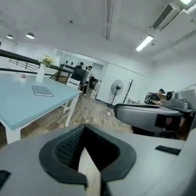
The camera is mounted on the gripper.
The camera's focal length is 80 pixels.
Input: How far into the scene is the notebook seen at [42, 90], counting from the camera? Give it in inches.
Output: around 23.1 in
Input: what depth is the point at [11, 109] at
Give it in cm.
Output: around 23.7 cm
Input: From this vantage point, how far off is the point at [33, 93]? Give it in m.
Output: around 0.486 m
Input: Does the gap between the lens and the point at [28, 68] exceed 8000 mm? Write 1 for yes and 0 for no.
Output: 0
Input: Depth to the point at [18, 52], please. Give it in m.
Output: around 3.466 m
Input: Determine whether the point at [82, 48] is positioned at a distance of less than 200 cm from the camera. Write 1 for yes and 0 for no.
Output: 0
